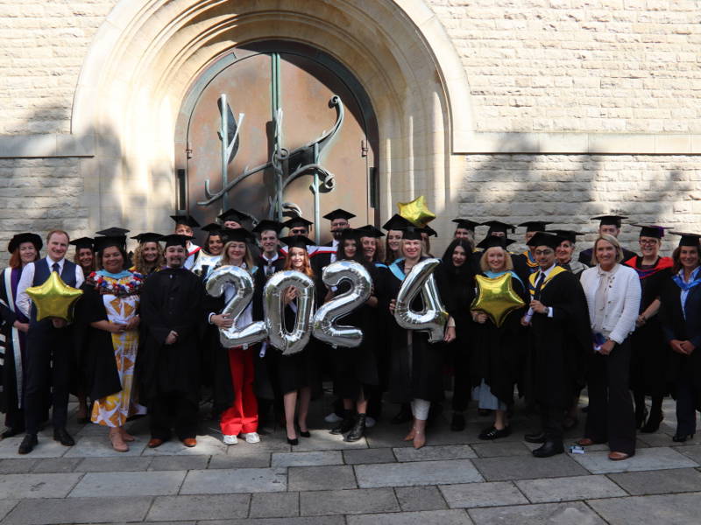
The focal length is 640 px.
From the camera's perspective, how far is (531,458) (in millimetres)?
5246

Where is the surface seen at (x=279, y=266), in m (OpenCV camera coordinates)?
(-0.68, 0.04, 6.24)

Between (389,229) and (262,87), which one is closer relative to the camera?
(389,229)

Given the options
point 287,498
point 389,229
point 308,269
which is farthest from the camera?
point 389,229

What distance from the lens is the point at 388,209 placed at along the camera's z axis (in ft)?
31.8

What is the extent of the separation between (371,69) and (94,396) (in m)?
6.33

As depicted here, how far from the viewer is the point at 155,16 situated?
8742 mm

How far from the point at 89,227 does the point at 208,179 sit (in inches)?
74.1

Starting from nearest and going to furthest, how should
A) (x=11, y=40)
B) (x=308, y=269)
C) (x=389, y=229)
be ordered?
1. (x=308, y=269)
2. (x=389, y=229)
3. (x=11, y=40)

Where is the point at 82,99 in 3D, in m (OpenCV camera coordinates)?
(-3.53, -2.15, 8.48)

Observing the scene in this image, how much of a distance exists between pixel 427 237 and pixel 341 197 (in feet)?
10.7

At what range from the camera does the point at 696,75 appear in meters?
9.05

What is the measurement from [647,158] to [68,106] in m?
7.97

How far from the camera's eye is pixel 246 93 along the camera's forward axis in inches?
381

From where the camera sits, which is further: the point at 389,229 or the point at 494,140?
the point at 494,140

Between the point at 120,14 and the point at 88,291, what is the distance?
4.70 meters

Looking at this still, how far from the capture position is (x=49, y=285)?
5.28 meters

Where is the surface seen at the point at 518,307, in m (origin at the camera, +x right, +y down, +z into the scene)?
(1.44, 0.39, 5.53)

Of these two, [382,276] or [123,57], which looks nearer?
[382,276]

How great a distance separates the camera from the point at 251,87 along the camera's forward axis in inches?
381

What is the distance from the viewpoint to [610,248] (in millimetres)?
5348

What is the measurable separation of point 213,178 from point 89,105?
200 centimetres

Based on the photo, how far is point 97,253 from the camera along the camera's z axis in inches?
239
